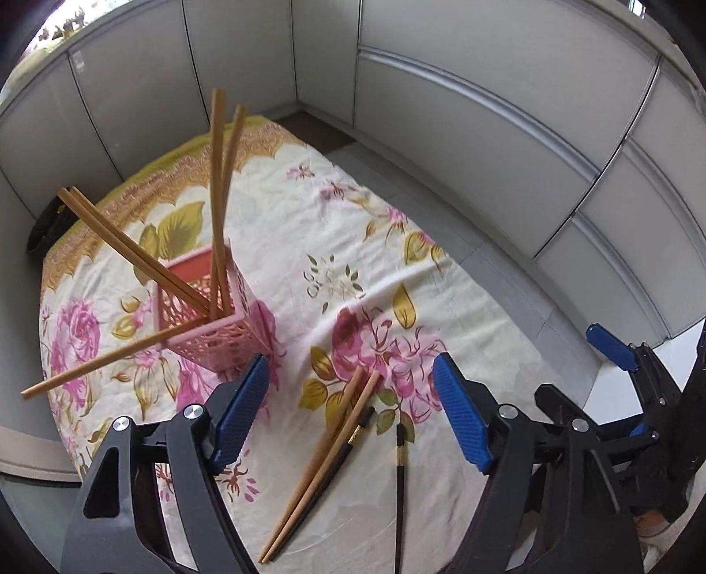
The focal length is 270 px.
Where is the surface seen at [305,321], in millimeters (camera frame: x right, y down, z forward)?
(-50, 34, 281)

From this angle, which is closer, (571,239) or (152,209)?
(152,209)

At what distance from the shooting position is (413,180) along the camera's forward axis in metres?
0.861

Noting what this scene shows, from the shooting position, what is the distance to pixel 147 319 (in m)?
0.269

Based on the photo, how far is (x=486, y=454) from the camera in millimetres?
64

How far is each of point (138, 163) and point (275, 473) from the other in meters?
1.086

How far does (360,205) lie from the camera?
0.360 meters

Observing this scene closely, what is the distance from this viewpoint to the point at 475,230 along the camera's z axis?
2.516 ft

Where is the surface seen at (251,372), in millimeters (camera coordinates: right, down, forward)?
(-43, 35, 106)

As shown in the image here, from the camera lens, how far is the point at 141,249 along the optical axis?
17.0 centimetres

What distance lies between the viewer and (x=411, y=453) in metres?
0.218

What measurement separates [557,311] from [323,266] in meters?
0.736

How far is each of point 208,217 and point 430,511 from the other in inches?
17.82

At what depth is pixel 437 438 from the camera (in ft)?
0.739

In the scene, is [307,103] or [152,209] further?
[307,103]

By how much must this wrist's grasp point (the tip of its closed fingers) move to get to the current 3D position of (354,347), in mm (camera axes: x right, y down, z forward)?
(2, 24, 139)

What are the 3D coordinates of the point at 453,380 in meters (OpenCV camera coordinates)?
(0.040, 0.036, 0.099)

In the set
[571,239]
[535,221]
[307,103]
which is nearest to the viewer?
[571,239]

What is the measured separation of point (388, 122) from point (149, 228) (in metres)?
0.722

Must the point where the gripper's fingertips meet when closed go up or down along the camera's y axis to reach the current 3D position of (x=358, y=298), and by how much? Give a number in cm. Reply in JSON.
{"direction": "up", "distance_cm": 2.5}

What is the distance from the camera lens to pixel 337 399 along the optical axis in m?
0.244

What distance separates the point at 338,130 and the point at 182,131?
25.24 inches

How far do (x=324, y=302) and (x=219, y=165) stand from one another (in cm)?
17.9

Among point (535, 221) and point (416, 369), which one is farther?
point (535, 221)

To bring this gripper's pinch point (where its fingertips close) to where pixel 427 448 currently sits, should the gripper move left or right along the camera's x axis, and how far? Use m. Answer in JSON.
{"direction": "right", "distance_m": 0.071}

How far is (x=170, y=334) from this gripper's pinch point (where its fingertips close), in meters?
0.141

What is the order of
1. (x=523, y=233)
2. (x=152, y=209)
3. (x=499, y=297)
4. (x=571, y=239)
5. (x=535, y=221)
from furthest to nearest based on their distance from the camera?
1. (x=499, y=297)
2. (x=523, y=233)
3. (x=535, y=221)
4. (x=571, y=239)
5. (x=152, y=209)
